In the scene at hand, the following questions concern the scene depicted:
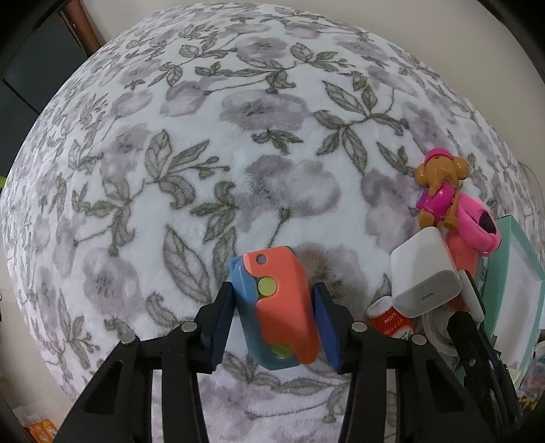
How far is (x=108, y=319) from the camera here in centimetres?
12.2

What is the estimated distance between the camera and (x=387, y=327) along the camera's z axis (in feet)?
0.343

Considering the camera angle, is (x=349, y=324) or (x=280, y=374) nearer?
(x=349, y=324)

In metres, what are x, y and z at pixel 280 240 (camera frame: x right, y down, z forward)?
(0.006, 0.004, 0.133)

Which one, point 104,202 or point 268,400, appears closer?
point 268,400

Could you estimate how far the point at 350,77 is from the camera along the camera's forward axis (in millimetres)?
162

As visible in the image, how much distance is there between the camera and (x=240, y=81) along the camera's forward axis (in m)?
0.161

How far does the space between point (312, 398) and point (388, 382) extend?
62 millimetres

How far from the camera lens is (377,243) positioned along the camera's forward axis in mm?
133

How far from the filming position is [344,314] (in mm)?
86

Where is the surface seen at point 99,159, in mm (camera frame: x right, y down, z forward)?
(-174, -75, 148)

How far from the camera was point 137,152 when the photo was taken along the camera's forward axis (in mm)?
147

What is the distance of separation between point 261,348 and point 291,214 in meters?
0.085

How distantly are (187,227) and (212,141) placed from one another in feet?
0.227

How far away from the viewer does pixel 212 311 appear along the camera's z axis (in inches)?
3.53

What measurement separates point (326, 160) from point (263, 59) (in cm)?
14.5

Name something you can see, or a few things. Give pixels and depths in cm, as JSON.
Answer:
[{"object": "flowered blanket", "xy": [204, 136], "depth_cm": 14.8}, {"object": "orange-and-blue toy", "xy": [278, 308], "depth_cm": 10.4}]

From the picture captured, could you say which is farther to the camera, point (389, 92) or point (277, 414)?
point (389, 92)
